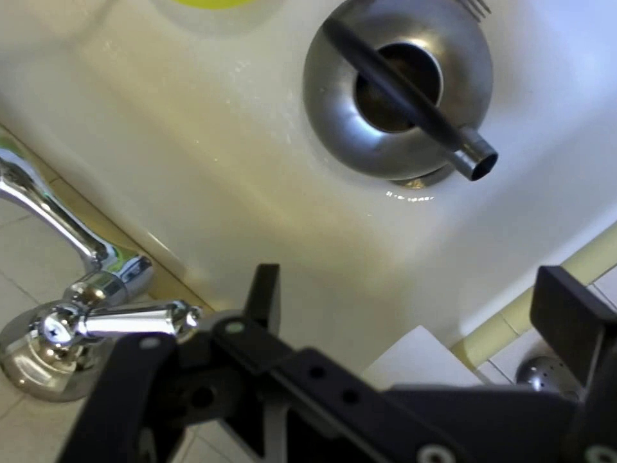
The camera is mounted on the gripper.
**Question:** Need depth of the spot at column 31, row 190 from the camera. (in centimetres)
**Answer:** about 28.2 centimetres

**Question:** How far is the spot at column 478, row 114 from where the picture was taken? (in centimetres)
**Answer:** about 44.5 centimetres

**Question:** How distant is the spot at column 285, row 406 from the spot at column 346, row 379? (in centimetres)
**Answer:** about 1.3 centimetres

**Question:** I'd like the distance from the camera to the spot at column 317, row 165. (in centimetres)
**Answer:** about 56.0 centimetres

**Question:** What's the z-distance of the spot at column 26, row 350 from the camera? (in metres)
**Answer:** about 0.299 metres

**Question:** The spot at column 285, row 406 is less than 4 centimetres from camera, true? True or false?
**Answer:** false

